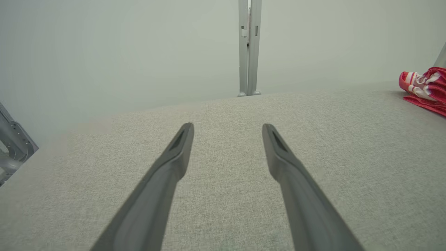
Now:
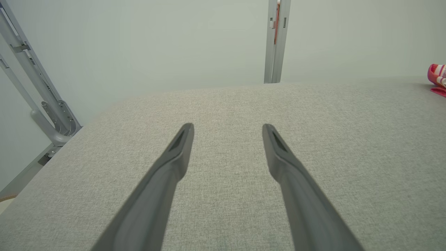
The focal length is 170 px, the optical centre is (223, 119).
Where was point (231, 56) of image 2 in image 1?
[203, 67]
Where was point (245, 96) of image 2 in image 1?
[214, 115]
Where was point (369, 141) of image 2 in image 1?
[348, 167]
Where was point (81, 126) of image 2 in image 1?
[37, 148]
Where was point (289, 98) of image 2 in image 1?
[262, 116]
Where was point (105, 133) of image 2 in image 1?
[45, 173]
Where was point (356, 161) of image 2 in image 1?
[336, 196]
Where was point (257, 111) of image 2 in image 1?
[227, 134]
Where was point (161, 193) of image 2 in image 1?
on the gripper
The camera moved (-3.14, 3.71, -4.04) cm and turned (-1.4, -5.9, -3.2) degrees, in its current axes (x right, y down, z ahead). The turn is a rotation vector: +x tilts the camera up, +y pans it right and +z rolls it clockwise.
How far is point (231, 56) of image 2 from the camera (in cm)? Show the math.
Match in image 1: (203, 67)
Lens distortion: small
Corrected for the turn = (203, 67) rotated by (1.4, 5.9, 3.2) degrees = (224, 62)
Shift in x = 224 − 231 = -7 px, too small to triangulate
Depth by eye ≈ 71.5 cm
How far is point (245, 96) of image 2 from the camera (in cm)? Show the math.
Match in image 1: (214, 115)
Lens distortion: small
Corrected for the turn = (214, 115) rotated by (1.4, 5.9, 3.2) degrees = (232, 111)
Shift in y = 111 − 96 = 15 px
Pixels from centre = 111 − 119 = -8 px
Depth = (focal length × move down − pixels from centre × move ahead) / shift = (170 × 3.71 − (-8) × (-4.04)) / 15 = (630.7 − 32.32) / 15 = 598.38 / 15 = 39.9 cm
